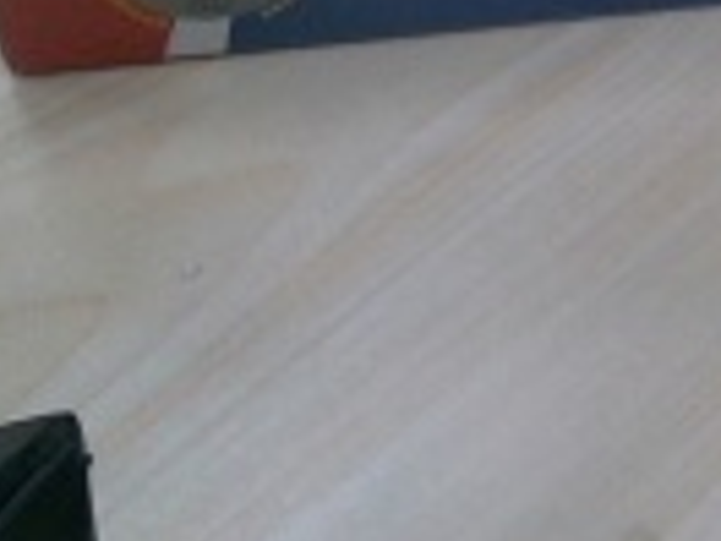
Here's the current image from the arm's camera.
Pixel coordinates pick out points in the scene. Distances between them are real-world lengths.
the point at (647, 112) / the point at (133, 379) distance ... 10 cm
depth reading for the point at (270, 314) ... 20 cm
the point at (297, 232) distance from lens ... 20 cm
